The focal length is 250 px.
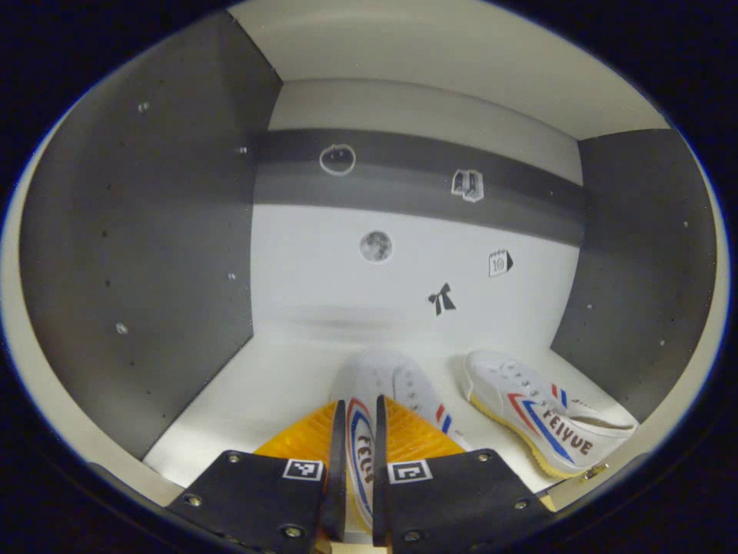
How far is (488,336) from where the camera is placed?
349mm

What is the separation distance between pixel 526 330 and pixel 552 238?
17.8 cm

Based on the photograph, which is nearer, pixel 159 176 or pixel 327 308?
pixel 159 176

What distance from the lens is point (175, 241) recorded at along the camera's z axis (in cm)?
13.8

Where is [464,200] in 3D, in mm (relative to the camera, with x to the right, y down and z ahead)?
(123, -111, 284)

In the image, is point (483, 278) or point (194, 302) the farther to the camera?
point (483, 278)

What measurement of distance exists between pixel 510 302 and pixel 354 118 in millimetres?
363

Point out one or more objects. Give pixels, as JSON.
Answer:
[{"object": "cabinet shelf", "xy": [249, 392]}, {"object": "white shoe", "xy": [387, 392]}]

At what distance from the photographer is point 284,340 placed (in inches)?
12.41

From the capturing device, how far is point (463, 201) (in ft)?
0.93

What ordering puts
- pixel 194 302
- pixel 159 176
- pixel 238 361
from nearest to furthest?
pixel 159 176, pixel 194 302, pixel 238 361

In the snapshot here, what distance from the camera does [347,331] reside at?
32.7 centimetres

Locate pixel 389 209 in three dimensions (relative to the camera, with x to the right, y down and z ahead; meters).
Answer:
(0.025, -0.091, 0.284)

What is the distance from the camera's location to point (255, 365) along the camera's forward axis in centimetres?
24.9

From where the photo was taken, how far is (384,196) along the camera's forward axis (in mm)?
278

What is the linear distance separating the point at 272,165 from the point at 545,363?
51.1cm

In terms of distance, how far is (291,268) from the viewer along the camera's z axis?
0.30 m

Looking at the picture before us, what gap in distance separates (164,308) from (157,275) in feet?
0.10
